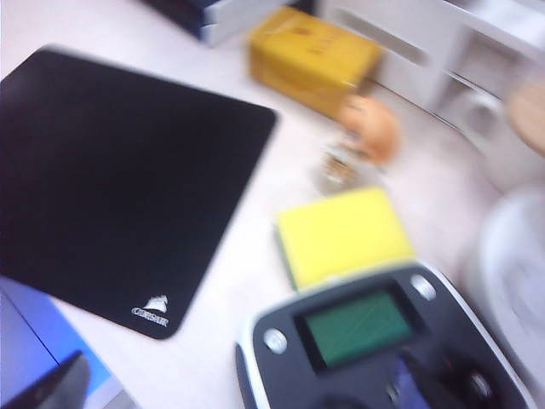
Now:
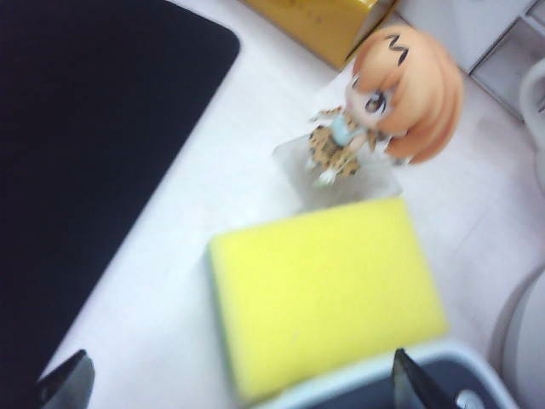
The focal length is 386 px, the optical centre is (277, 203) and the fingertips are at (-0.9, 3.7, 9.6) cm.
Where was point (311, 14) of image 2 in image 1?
[316, 93]
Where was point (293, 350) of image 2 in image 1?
[325, 263]
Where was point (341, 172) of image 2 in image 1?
[344, 176]
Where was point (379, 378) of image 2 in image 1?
[372, 272]
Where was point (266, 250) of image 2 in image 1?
[304, 216]
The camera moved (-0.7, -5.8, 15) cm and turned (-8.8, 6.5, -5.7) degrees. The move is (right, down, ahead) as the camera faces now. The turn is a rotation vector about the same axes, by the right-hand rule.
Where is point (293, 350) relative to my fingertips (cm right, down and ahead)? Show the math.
Same point in image 1: (325, 263)
Lens distortion: small
Corrected for the turn = (325, 263) rotated by (8.8, -6.5, 5.7) degrees = (277, 205)
Parallax in y = 205 - 350 = -145 px
Pixels from centre = 205 - 203 = 2 px
Depth = (focal length * move down - pixels from centre * move ahead) / parallax = (386 * (-5.8) - 2 * 15) / (-145) = (-2238.8 - 30) / (-145) = -2268.8 / (-145) = 15.6 cm
Right of the camera = (x - centre x) * depth / focal length = (293 - 277) * 15.6 / 386 = 0.6 cm
Down from the camera = (y - centre y) * depth / focal length = (350 - 203) * 15.6 / 386 = 5.9 cm
Offset = (right, down, depth) - fingertips = (0.6, 5.9, 15.6) - (-0.9, 3.7, 9.6) = (1.5, 2.2, 6.0) cm
If I closed now, would that point be between the fingertips? no
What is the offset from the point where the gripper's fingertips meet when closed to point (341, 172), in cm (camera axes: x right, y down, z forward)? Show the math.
Same point in image 1: (344, 176)
Lens distortion: small
Corrected for the turn = (344, 176) rotated by (8.8, -6.5, 5.7) degrees = (306, 121)
Parallax in y = 121 - 172 = -51 px
Pixels from centre = 121 - 203 = -82 px
Depth = (focal length * move down - pixels from centre * move ahead) / parallax = (386 * (-5.8) - (-82) * 15) / (-51) = (-2238.8 - (-1230)) / (-51) = -1008.8 / (-51) = 19.8 cm
Right of the camera = (x - centre x) * depth / focal length = (341 - 277) * 19.8 / 386 = 3.3 cm
Down from the camera = (y - centre y) * depth / focal length = (172 - 203) * 19.8 / 386 = -1.6 cm
Offset = (right, down, depth) - fingertips = (3.3, -1.6, 19.8) - (-0.9, 3.7, 9.6) = (4.2, -5.3, 10.2) cm
If I closed now, would that point be between the fingertips? no
